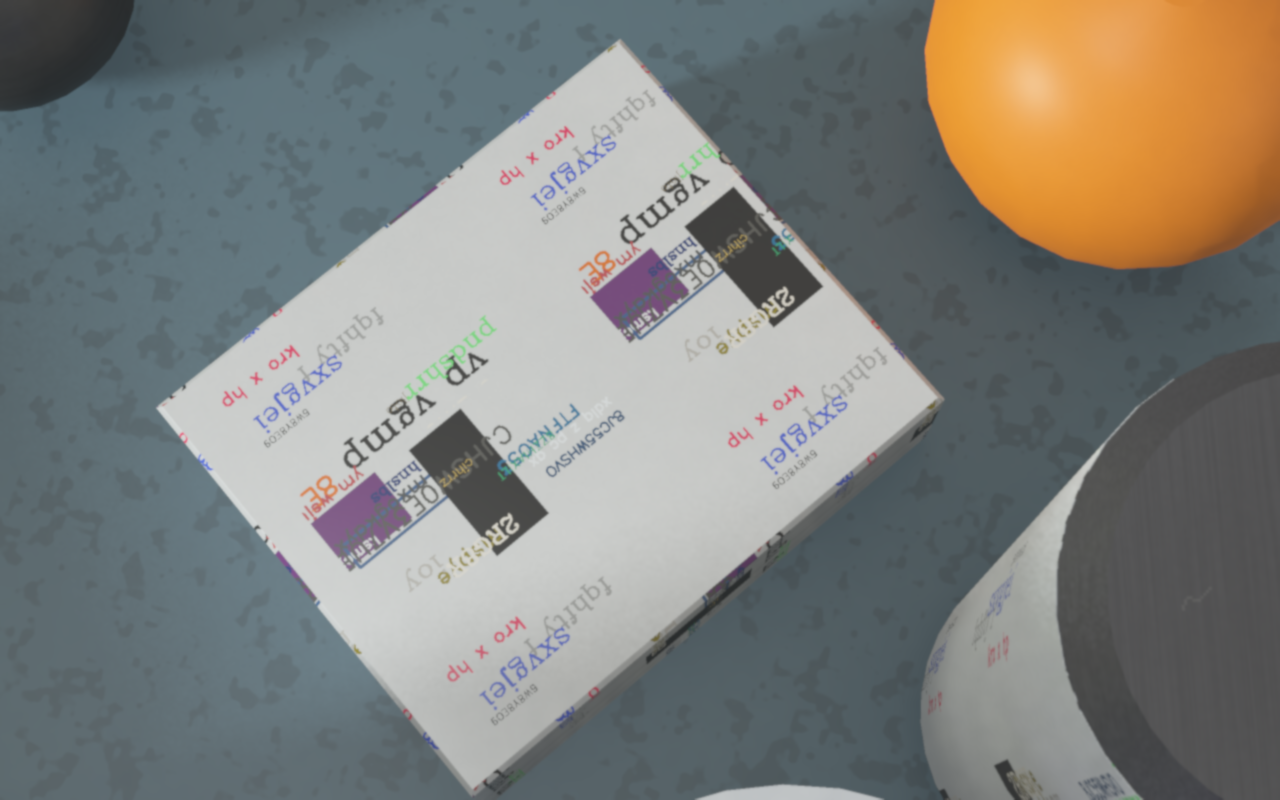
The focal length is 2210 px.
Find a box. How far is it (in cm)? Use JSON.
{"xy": [553, 419], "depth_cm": 32.2}
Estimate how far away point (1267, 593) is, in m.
0.208
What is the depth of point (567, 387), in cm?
32.3
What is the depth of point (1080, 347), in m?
0.351
